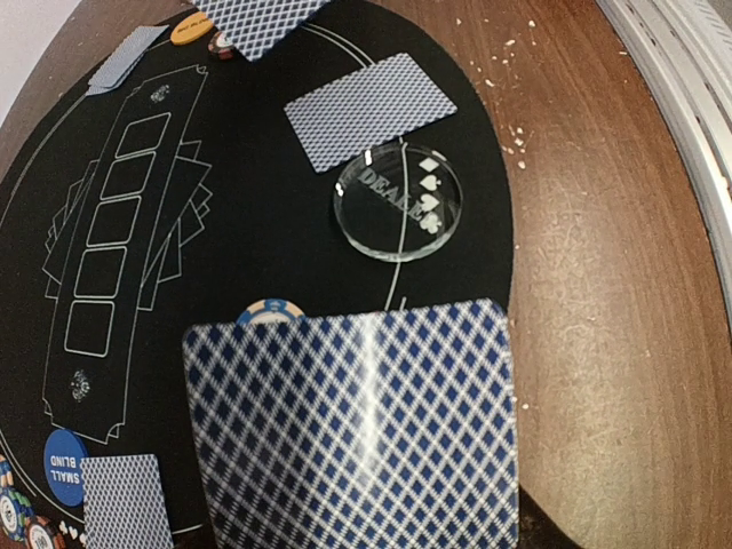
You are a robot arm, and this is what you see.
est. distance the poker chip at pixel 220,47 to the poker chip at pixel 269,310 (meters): 0.213
